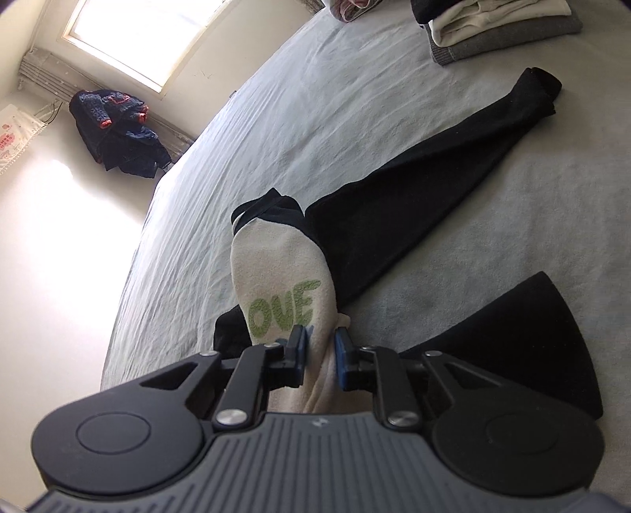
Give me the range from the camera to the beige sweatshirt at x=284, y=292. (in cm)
16.0 cm
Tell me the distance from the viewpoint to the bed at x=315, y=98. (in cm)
47.2 cm
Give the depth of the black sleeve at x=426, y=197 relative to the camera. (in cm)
21.3 cm
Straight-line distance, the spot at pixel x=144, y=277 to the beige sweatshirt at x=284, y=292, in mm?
999 mm
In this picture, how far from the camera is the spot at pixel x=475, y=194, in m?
0.187 m
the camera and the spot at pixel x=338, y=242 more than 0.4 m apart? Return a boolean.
False
